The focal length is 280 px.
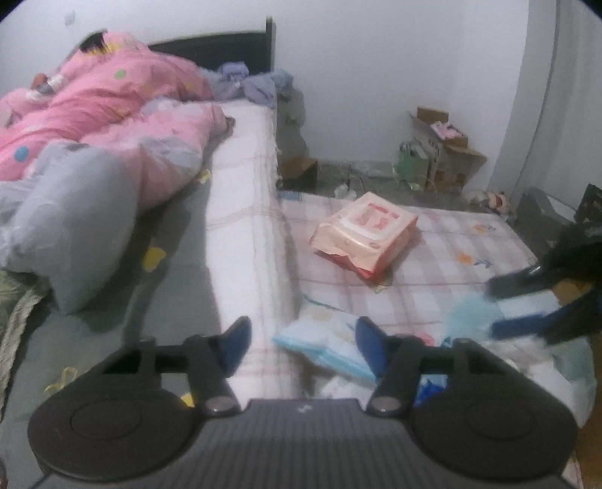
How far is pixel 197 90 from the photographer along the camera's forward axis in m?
1.098

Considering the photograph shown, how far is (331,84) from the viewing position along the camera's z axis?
152.9 centimetres

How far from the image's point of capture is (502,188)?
1.419 meters

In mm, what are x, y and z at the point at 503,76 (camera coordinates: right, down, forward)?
(1137, -1017, 1051)

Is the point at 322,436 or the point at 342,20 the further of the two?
the point at 342,20

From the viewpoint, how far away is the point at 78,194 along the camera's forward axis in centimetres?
23.0

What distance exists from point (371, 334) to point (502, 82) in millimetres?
1791

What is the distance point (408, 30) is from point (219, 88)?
1.247m

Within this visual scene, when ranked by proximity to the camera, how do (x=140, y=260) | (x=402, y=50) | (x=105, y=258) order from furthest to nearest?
(x=402, y=50) → (x=140, y=260) → (x=105, y=258)

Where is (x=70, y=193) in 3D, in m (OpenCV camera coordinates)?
(-0.261, -0.067, 0.223)

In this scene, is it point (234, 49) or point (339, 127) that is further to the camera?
point (339, 127)

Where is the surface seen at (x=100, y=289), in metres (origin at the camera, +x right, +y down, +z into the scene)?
(-0.269, 0.046, 0.292)

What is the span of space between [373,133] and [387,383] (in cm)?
194.1

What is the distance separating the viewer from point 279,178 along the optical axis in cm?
58.1

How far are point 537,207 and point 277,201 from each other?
1.147 m

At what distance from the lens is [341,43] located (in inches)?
53.16

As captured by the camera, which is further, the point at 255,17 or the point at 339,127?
the point at 339,127

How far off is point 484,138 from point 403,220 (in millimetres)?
1461

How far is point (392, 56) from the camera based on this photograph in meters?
1.399

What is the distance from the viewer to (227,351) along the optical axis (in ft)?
0.323

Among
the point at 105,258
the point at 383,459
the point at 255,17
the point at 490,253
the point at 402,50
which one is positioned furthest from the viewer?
the point at 402,50

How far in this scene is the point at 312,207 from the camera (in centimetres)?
54.2

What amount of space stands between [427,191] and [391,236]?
144.3 cm
